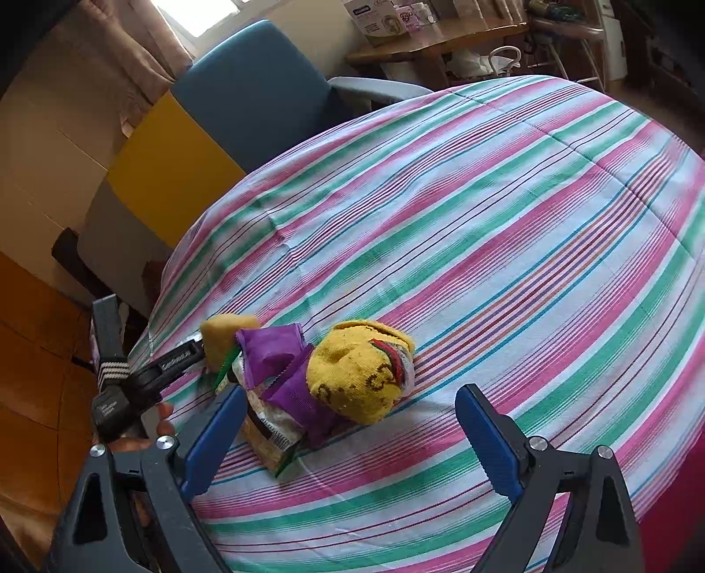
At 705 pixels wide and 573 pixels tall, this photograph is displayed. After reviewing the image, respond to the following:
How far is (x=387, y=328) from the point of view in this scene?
176 millimetres

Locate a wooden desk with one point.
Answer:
[440,39]

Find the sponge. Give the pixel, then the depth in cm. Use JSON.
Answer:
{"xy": [225, 334], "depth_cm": 23.0}

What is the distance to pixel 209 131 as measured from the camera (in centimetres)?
58.6

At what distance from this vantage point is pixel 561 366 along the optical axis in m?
0.127

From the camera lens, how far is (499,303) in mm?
166

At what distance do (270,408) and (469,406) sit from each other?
0.474 feet

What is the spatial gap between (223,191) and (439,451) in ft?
2.809

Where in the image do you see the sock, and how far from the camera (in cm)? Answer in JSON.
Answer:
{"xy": [361, 375], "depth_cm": 13.0}

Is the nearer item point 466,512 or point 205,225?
point 466,512

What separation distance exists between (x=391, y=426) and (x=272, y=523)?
5.46 inches

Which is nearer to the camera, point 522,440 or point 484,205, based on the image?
point 522,440

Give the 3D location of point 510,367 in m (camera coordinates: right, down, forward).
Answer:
(0.099, 0.037, 0.145)

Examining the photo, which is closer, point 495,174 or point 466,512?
point 466,512

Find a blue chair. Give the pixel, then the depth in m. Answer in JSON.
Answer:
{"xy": [247, 97], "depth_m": 0.557}

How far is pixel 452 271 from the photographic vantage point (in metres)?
0.194

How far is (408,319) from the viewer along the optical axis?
0.642ft

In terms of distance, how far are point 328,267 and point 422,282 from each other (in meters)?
0.096

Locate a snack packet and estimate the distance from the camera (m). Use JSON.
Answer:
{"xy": [269, 445], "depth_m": 0.181}

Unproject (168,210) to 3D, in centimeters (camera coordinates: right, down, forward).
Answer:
(-59.3, -31.5, 69.4)

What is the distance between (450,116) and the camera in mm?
270

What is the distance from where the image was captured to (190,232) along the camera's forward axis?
0.383 meters
